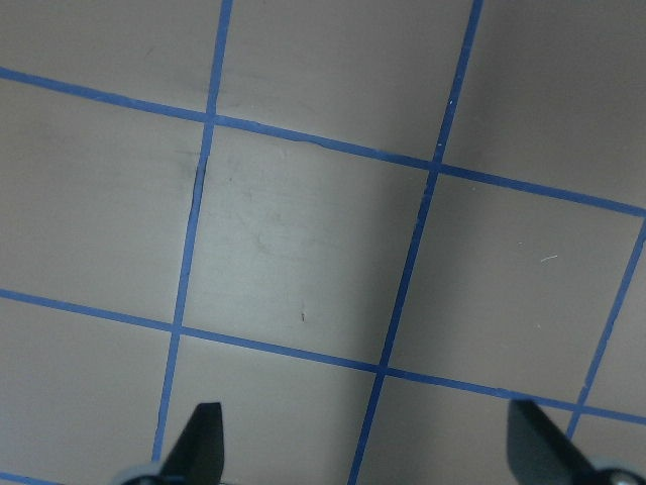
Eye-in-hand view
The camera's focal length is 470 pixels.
How far off is the point at <474, 140> from the point at <418, 303>, in cm? Round it.
approx. 19 cm
Is the point at <506, 192> less than 26 cm out from the lens?
no
How much distance separates the camera from the point at <479, 208>, in cm? Round it.
approx. 50 cm
Looking at this photo, what's the depth of the point at <568, 159>, in cm? Round it.
approx. 49 cm
